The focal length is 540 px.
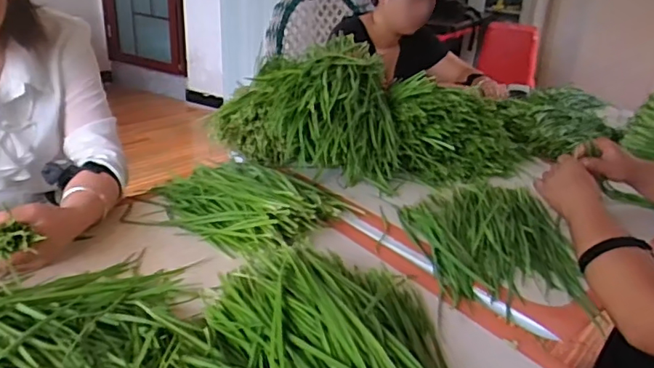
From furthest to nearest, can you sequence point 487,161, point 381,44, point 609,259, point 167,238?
point 381,44 > point 487,161 > point 167,238 > point 609,259

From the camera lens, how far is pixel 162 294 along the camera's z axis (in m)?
0.682

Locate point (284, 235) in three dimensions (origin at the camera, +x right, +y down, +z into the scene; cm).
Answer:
(-6.1, 7.4, 78.4)

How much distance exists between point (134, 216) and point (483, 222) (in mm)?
567

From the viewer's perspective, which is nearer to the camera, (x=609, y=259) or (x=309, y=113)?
(x=609, y=259)

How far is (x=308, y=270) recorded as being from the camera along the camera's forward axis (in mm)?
624

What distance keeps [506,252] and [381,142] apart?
31.3 centimetres

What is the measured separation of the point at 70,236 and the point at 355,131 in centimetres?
49.4

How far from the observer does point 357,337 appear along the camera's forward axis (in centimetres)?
53.9

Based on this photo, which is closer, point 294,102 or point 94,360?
point 94,360

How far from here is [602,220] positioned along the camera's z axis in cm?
81.1

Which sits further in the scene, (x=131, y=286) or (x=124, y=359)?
(x=131, y=286)

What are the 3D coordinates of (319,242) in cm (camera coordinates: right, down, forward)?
(-1.1, 8.7, 81.0)

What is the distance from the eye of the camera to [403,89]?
1.065 metres

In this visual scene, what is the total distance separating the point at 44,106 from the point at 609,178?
3.335 feet

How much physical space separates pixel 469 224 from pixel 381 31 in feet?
2.961

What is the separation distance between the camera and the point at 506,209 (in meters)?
0.902

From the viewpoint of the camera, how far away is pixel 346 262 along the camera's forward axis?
769 millimetres

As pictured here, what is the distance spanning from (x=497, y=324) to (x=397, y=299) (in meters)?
0.130

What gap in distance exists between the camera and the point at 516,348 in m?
0.629

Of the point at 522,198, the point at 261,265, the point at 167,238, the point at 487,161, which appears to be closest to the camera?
the point at 261,265

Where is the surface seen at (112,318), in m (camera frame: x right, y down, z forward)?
(-0.245, 0.153, 0.618)

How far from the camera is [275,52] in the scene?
5.899 ft
